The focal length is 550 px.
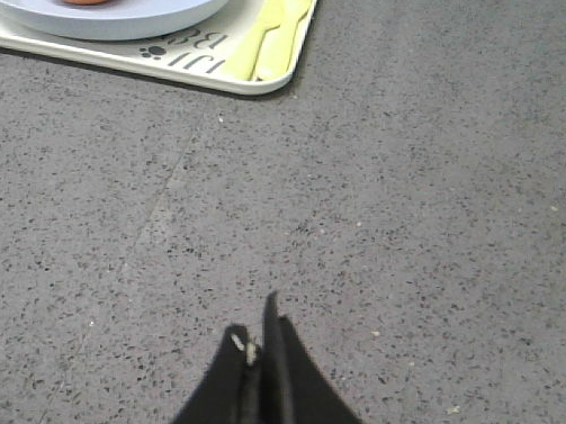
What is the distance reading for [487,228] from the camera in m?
0.325

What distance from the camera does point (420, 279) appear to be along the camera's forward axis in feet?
0.959

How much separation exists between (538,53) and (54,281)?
429 millimetres

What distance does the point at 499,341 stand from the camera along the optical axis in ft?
0.888

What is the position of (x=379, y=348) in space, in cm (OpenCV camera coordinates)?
(4.4, 6.3, 26.0)

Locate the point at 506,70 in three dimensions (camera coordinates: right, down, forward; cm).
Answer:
(17.9, -11.4, 46.0)

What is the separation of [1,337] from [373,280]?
0.178 metres

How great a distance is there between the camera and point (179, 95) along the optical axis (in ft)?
1.257

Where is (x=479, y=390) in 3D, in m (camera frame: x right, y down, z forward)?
(0.086, 0.079, 0.251)

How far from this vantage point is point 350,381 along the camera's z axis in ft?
0.806

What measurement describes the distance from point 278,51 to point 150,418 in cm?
29.8

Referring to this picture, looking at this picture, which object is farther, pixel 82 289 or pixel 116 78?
pixel 116 78

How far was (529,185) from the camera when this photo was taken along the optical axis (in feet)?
1.174

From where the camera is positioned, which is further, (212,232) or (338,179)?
(338,179)

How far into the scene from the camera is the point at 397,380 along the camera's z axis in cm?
24.9

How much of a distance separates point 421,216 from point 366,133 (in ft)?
0.260

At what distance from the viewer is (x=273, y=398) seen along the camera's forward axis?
8.8cm

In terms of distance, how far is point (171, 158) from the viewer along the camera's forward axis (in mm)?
334

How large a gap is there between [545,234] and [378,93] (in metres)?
0.154

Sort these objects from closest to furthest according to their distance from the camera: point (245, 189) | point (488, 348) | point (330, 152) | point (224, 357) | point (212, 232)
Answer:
point (224, 357) < point (488, 348) < point (212, 232) < point (245, 189) < point (330, 152)

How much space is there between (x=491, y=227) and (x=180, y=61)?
245 mm

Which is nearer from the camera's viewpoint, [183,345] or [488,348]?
[183,345]

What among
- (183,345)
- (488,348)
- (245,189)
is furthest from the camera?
(245,189)
